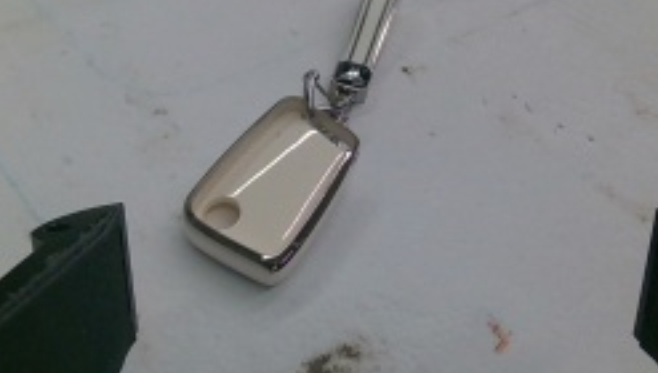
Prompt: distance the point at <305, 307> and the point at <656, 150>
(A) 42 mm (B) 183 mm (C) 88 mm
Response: B

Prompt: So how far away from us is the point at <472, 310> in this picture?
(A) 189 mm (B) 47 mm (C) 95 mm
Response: A

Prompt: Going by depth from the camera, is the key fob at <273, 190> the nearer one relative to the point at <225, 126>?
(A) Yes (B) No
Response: A

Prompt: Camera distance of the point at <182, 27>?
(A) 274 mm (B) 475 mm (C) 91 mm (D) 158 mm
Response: A

